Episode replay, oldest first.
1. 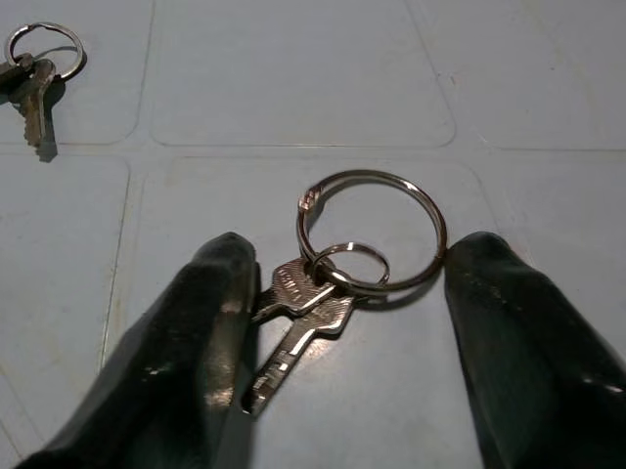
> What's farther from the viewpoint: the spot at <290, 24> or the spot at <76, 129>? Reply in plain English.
Comparing the spot at <76, 129> and the spot at <290, 24>, the more distant object is the spot at <290, 24>.
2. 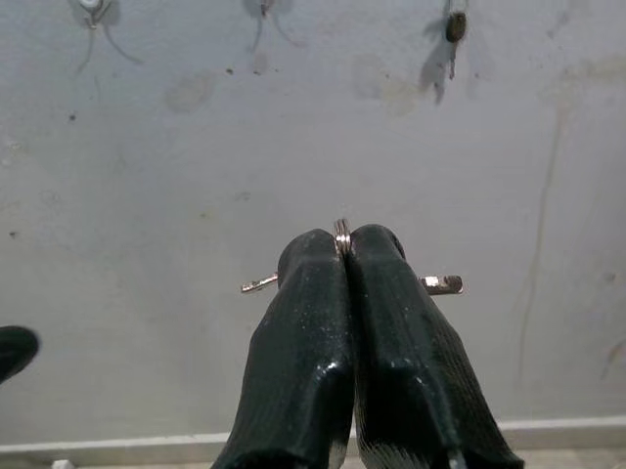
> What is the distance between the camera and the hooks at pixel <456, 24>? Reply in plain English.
The depth of the hooks at pixel <456, 24> is 48.3 centimeters.
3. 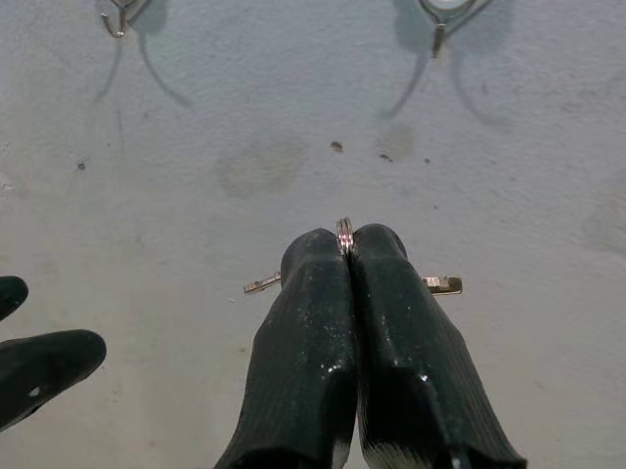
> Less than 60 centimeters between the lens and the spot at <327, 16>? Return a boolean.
True
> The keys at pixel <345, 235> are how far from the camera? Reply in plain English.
From the viewpoint of this photo, the keys at pixel <345, 235> are 9.9 centimeters away.
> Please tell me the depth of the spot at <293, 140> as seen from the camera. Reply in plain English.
The z-distance from the camera to the spot at <293, 140> is 28.2 centimeters.
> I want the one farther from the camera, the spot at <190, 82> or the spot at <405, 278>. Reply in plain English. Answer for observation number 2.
Of the pair the spot at <190, 82> and the spot at <405, 278>, the one farther out is the spot at <190, 82>.
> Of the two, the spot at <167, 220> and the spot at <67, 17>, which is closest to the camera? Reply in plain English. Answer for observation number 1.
Comparing the spot at <167, 220> and the spot at <67, 17>, the smaller distance from the camera belongs to the spot at <167, 220>.
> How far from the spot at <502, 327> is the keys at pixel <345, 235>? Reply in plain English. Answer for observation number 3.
The spot at <502, 327> lies at a distance from the keys at pixel <345, 235> of about 23.7 centimeters.
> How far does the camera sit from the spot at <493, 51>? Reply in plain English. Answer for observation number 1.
The scene depth at the spot at <493, 51> is 14.6 centimeters.
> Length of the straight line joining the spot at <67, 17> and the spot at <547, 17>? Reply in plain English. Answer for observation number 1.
The straight-line distance between the spot at <67, 17> and the spot at <547, 17> is 19.2 centimeters.
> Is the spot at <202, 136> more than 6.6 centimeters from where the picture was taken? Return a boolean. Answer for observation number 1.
True
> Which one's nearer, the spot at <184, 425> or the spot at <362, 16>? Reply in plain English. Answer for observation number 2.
For the spot at <184, 425> versus the spot at <362, 16>, closer to the camera is the spot at <362, 16>.
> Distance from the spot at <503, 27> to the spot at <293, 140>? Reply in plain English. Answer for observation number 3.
The distance from the spot at <293, 140> to the spot at <503, 27> is 14.4 centimeters.
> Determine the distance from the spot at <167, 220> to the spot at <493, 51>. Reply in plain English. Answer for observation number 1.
The segment joining the spot at <167, 220> and the spot at <493, 51> has a length of 13.0 centimeters.
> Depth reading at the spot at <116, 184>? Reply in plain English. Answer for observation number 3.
The spot at <116, 184> appears at a camera distance of 35.0 centimeters.
